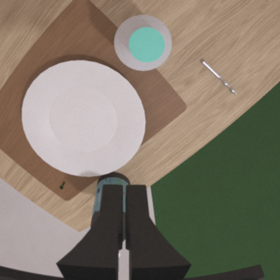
> Could you estimate how far the spot at (x=245, y=24) is from the camera?
It's roughly 264 mm from the lens.
> Which is farther from the spot the photo was taken from, the bottle seen at (x=143, y=42) or the plate seen at (x=83, y=118)?
That would be the plate.
> Need depth of the spot at (x=137, y=39) from the camera.
Estimated at 161 mm.
> Less than 200 mm from the camera: is that where the spot at (x=266, y=42) is? (Y/N)
N
> Estimate depth: the spot at (x=277, y=4).
That's 246 mm.
> I'd like to know how much farther the spot at (x=32, y=220) is than the spot at (x=251, y=184) from where the camera is.
Roughly 998 mm farther from the camera.
> What's the as-the-crow-flies distance from the plate seen at (x=83, y=118) to the bottle seen at (x=143, y=42)?
186 mm
